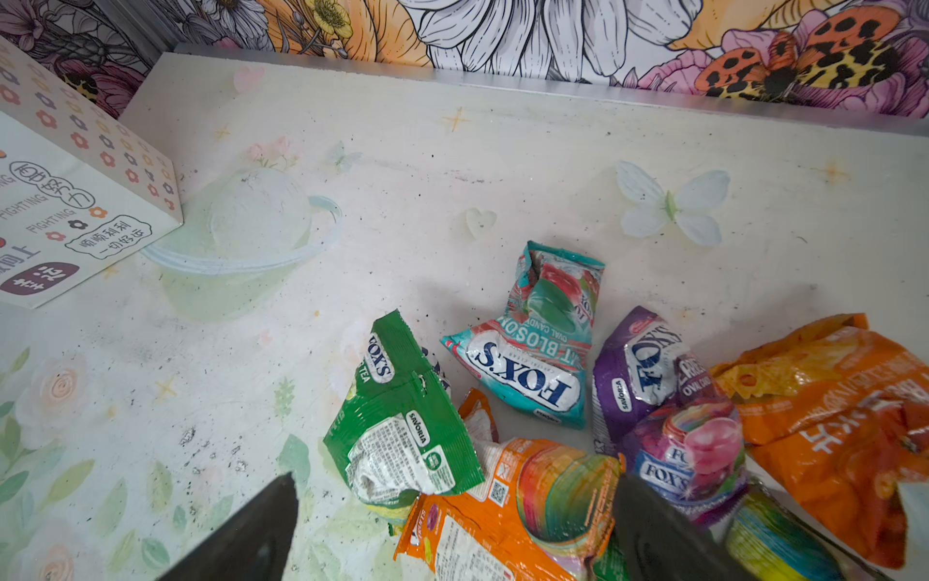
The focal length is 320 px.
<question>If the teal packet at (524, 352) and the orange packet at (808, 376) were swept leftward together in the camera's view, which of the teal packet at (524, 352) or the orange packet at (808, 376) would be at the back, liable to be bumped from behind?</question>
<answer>the orange packet</answer>
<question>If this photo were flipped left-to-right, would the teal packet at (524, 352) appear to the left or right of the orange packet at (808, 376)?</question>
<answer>right</answer>
